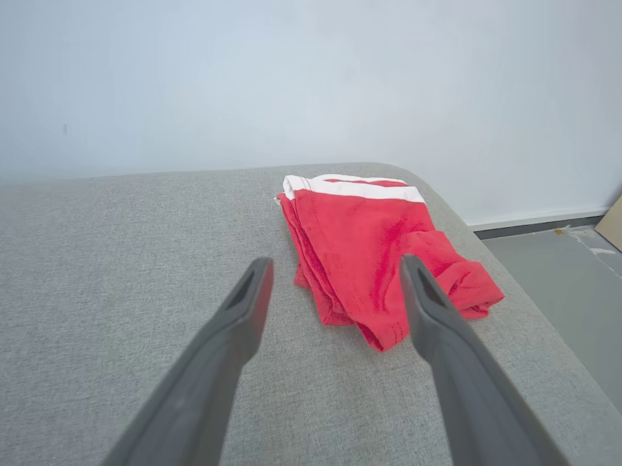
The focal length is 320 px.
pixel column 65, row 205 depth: 32 centimetres
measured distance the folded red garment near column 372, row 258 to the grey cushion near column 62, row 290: 23 centimetres
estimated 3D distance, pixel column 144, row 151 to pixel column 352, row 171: 32 centimetres
